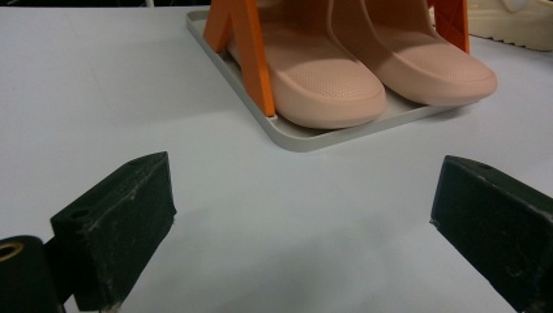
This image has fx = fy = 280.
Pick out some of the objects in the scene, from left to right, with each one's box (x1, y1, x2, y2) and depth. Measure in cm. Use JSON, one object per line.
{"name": "gray tray", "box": [187, 10, 458, 151], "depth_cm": 20.2}
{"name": "orange shoe rack", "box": [203, 0, 470, 117], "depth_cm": 19.6}
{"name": "beige shoe", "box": [257, 0, 386, 129], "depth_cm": 19.4}
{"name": "beige shoe", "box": [331, 0, 497, 106], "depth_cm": 26.5}

